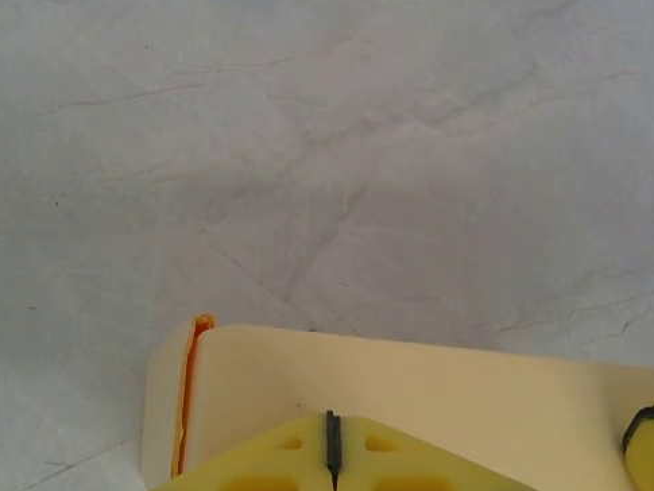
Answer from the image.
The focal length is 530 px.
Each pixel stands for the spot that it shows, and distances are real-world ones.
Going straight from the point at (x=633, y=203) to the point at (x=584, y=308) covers 78 mm.
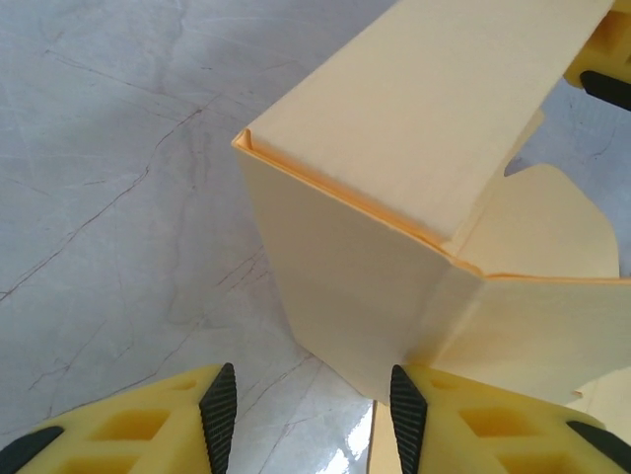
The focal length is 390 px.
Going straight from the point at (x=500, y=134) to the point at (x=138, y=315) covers 120 mm.
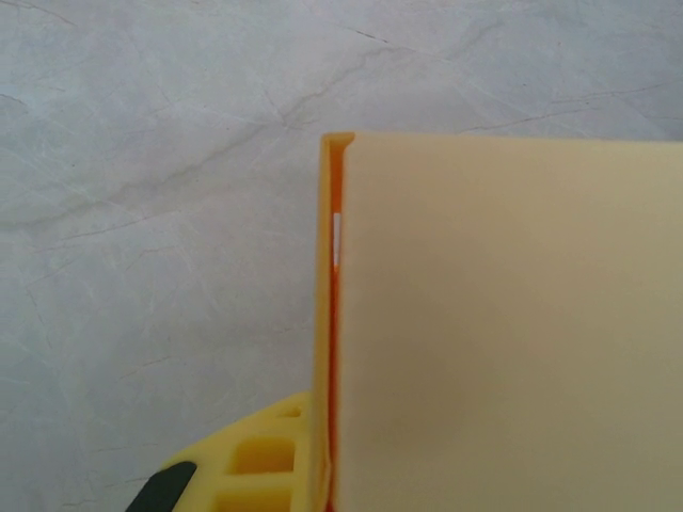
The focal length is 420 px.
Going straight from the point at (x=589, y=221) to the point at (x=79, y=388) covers 148 mm.
